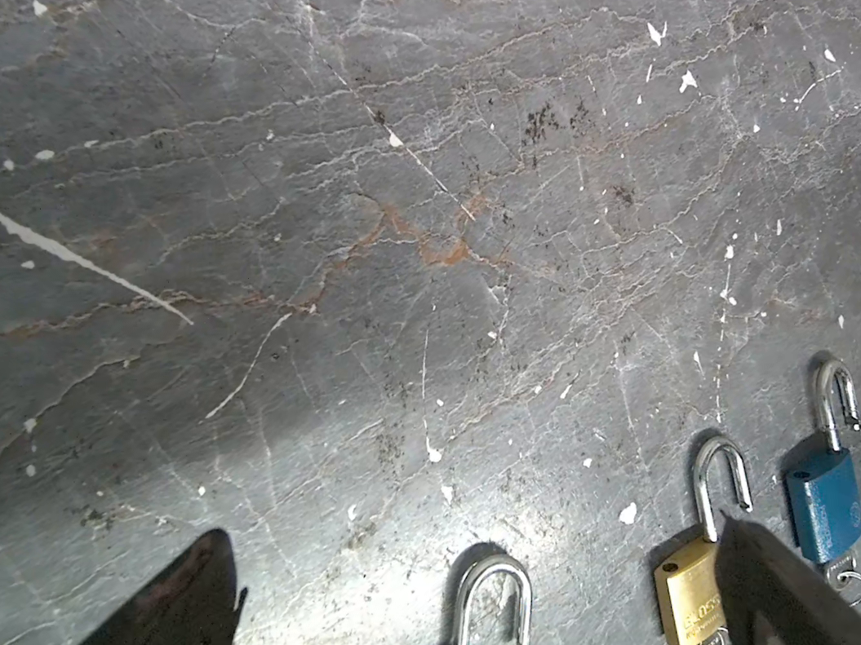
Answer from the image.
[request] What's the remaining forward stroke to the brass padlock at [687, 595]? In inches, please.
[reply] 2.6 inches.
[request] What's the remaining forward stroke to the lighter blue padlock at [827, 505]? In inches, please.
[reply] 4.1 inches.
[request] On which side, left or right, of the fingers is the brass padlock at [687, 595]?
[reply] Right.
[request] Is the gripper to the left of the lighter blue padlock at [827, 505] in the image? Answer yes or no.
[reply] Yes.
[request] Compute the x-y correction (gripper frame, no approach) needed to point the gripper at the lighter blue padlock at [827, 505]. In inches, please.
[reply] 5.9 inches right, then 4.4 inches down.
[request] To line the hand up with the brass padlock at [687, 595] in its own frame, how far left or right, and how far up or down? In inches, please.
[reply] 3.0 inches right, then 4.3 inches down.
